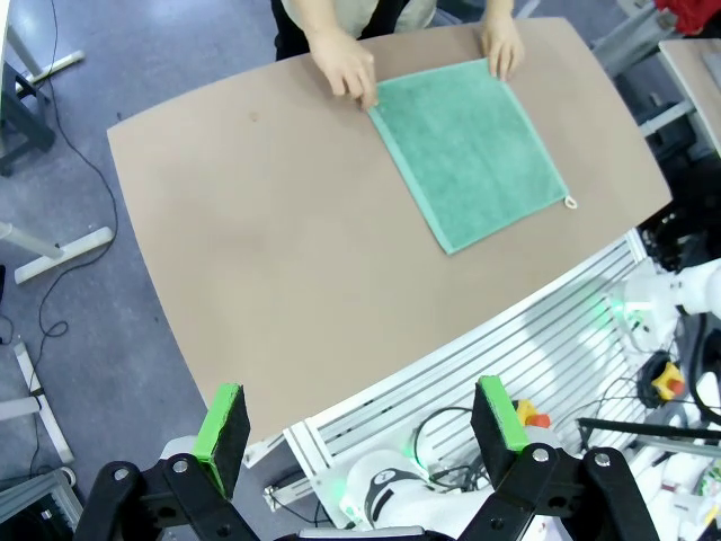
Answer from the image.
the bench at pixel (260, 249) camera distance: 63.1 centimeters
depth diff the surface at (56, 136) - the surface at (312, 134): 72.4 centimeters
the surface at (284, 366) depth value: 61.0 centimeters
